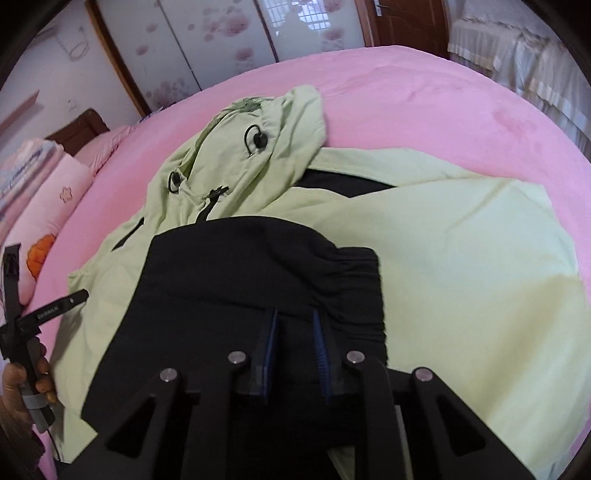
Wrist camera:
please estimate depth for the point at (281,178)
Measure in centimetres.
18.8 cm

Compute the depth of the point at (208,345) in camera coordinates. Measure in centimetres.
11.4 cm

Is the distance from the camera to the point at (485,293) greater than the distance to the point at (110,237)?
no

What's the distance to the point at (416,299) from the camera position (centimetres)?
10.7 cm

What's the straight distance from the point at (208,345) over to the point at (373,72) (centimetres)?
63.2 cm

